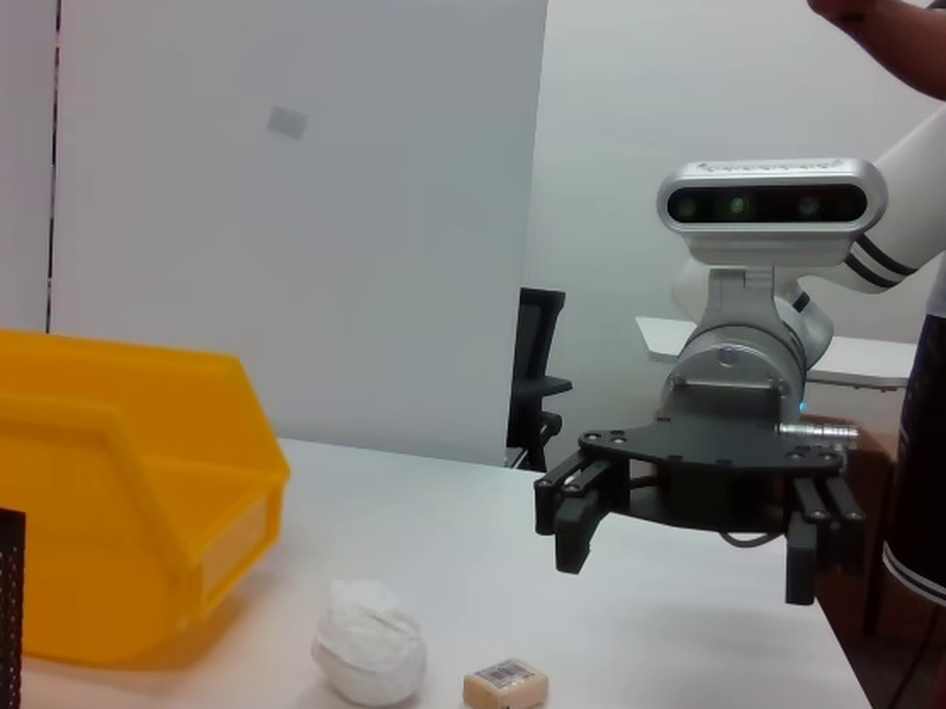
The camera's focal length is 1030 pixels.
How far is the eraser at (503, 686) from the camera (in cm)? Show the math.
Real size: about 3.7 cm
Edge pixels: (464, 686), (547, 686)
Size in pixels = 547 - 464 = 83 px
Depth = focal length * real size / size in pixels = 1030 * 3.7 / 83 = 45.9 cm
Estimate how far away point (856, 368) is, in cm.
204.3
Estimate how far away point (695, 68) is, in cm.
269.0
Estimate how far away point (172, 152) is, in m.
0.868
